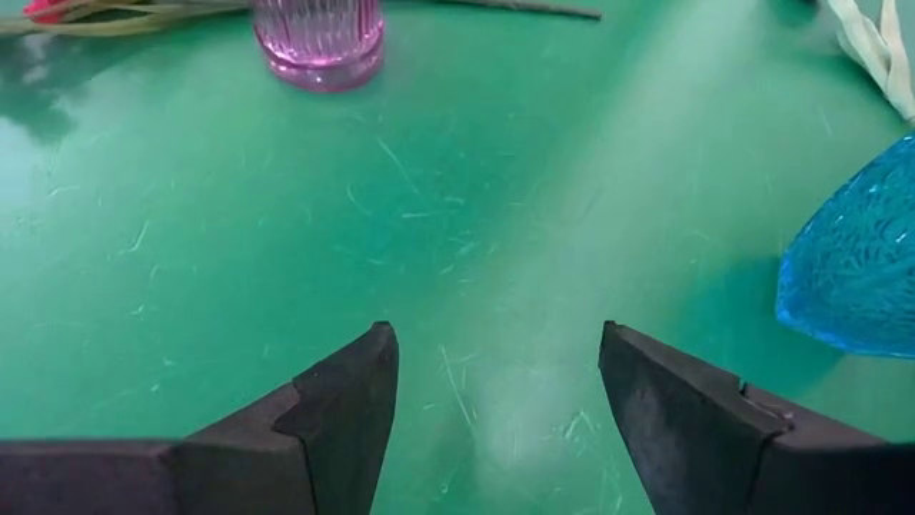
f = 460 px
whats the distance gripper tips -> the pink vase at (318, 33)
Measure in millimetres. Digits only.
178

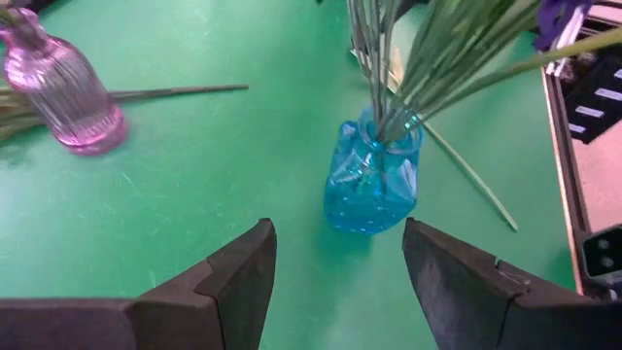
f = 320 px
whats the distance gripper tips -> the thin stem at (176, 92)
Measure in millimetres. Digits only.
346

